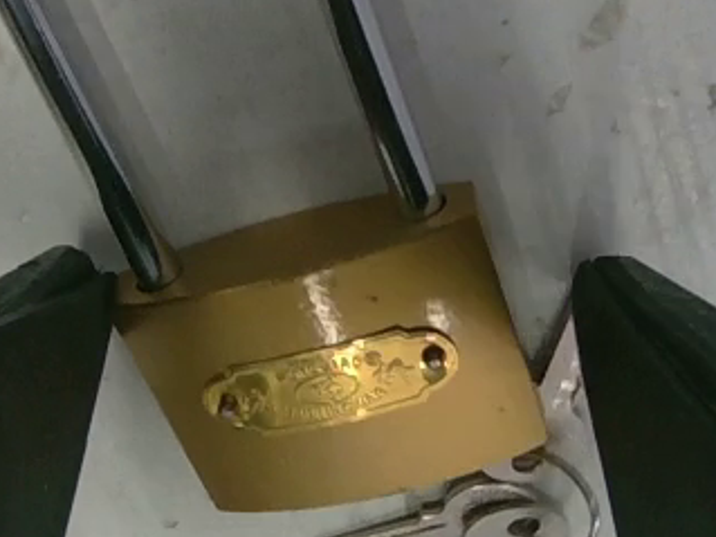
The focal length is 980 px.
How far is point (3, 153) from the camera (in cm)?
14.5
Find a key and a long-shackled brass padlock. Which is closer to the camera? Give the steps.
Key: at (501, 529), depth ~ 17.9 cm
Long-shackled brass padlock: at (315, 331), depth ~ 13.8 cm
Compare the depths: 13.8 < 17.9
Closer: long-shackled brass padlock
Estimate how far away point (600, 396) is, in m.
0.14
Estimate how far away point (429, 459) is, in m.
0.15
